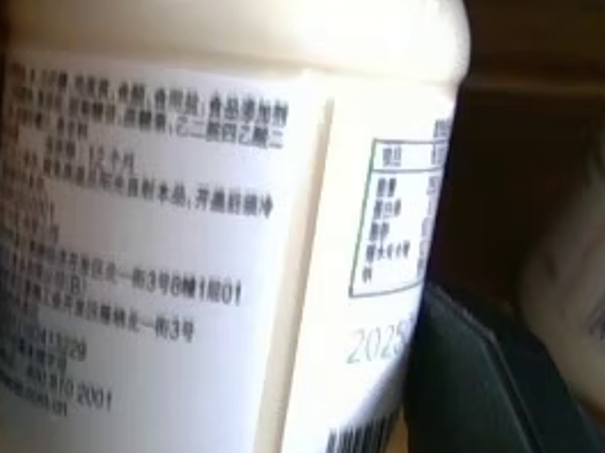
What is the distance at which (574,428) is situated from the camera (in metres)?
0.081

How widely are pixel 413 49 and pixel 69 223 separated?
35mm

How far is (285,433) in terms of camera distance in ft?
0.285

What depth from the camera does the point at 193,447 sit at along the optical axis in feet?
0.278

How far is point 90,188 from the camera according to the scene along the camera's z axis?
79mm

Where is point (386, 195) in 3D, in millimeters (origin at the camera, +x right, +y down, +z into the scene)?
(7, -3, 84)

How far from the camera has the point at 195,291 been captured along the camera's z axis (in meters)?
0.081

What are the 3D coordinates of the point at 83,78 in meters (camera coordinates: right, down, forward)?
(-0.019, -0.013, 0.078)

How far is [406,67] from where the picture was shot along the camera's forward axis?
0.269 ft

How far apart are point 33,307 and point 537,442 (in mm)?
47

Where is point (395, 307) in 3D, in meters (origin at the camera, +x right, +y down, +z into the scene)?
(0.009, 0.008, 0.090)

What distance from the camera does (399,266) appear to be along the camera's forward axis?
0.088 m

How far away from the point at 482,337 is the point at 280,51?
35mm

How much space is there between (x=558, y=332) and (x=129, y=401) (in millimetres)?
104

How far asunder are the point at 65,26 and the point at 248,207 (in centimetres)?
2.3

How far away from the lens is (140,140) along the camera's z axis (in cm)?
7.7

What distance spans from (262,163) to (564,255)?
0.102 metres

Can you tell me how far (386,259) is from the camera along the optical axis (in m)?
0.086
